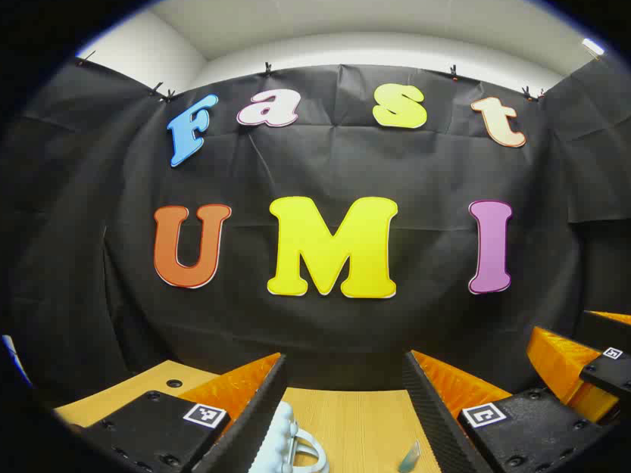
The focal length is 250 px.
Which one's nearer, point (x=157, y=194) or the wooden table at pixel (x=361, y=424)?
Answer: wooden table at pixel (x=361, y=424)
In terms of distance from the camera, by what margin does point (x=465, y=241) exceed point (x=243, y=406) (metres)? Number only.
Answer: 0.498
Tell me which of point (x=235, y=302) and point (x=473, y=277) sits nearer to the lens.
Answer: point (x=473, y=277)
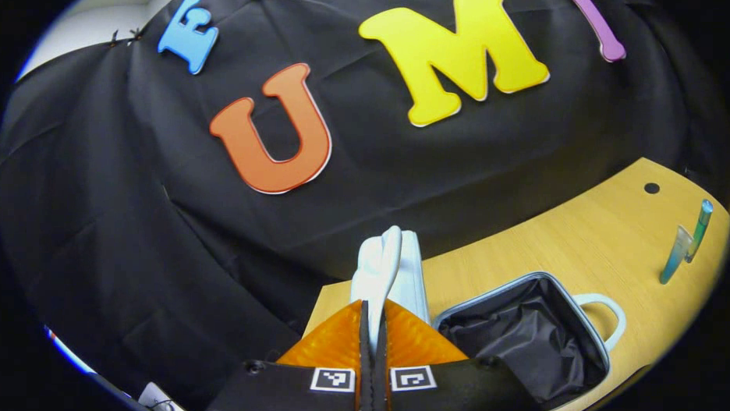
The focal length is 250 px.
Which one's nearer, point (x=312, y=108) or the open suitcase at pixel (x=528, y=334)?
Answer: open suitcase at pixel (x=528, y=334)
